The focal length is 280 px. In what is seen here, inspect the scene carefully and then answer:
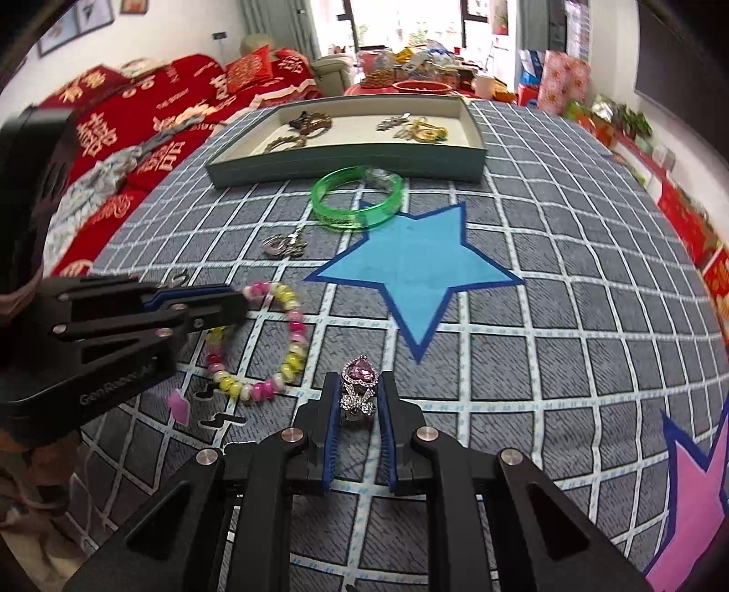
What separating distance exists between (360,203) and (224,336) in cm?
14.4

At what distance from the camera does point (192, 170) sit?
343 mm

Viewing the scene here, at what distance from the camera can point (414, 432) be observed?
0.246 ft

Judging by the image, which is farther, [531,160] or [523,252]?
[531,160]

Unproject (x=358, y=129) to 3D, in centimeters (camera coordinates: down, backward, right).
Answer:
(-23.4, -30.7, 0.2)

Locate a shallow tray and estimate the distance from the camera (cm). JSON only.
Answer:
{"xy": [262, 168], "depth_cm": 24.5}

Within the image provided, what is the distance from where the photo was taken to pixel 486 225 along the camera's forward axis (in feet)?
0.606

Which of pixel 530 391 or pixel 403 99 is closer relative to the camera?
pixel 530 391

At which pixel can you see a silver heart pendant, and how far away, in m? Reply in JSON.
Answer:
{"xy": [278, 247], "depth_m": 0.193}

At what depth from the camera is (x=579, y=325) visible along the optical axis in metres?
0.131

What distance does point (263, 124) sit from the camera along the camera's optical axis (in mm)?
333

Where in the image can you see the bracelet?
(293, 347)

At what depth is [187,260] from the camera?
21.0 cm

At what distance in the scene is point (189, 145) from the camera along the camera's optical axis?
0.845 metres

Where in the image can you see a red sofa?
[136,119]

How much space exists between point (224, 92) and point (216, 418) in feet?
7.774

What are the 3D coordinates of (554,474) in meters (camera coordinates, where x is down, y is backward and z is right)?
(0.077, -0.091, 0.093)

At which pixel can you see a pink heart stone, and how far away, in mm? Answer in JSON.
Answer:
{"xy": [359, 369], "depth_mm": 127}

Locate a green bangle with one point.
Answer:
(351,219)

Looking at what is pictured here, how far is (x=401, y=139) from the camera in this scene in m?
0.274

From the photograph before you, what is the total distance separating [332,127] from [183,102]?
69.55 inches

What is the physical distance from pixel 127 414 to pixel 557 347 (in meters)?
0.274

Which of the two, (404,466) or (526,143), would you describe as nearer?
(404,466)
